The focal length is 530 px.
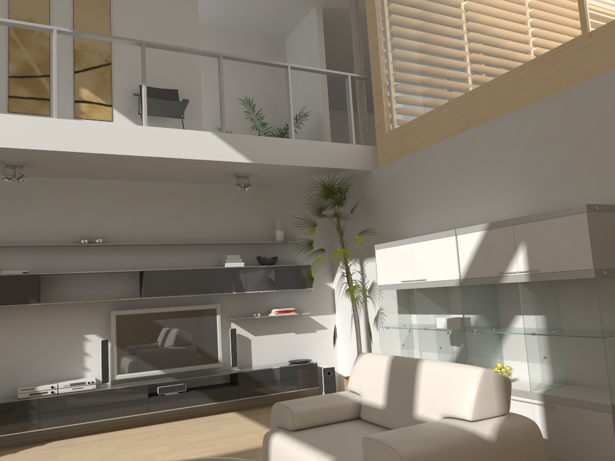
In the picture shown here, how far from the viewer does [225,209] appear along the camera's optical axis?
6.58m

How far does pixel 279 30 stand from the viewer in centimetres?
833

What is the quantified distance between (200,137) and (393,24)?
8.52 ft

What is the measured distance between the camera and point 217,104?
7908mm

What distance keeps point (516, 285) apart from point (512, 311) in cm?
23

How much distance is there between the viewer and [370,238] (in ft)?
20.8

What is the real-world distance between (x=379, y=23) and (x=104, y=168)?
358 centimetres

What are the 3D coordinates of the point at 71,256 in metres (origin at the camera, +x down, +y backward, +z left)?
(0.28, -5.71, 2.54)

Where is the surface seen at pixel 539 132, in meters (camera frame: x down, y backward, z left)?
(-0.77, -4.22, -1.83)

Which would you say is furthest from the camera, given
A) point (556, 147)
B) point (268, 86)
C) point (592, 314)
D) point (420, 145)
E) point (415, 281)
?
point (268, 86)

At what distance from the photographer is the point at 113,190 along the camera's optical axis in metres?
6.01

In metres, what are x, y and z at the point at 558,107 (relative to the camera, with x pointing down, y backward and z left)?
(-0.94, -4.07, -1.91)

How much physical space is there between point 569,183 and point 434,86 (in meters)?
1.98

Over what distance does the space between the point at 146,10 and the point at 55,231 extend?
2.88 m

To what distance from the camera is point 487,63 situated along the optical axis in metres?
4.83

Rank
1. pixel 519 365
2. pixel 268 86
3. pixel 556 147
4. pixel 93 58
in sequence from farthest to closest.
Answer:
pixel 268 86 → pixel 93 58 → pixel 519 365 → pixel 556 147

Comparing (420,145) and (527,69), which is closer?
(527,69)

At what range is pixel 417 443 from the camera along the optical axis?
2.49 meters

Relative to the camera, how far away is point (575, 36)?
4.05 metres

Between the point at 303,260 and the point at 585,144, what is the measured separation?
350cm

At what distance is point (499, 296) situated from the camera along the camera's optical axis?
4577 millimetres

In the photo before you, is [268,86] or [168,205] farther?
[268,86]
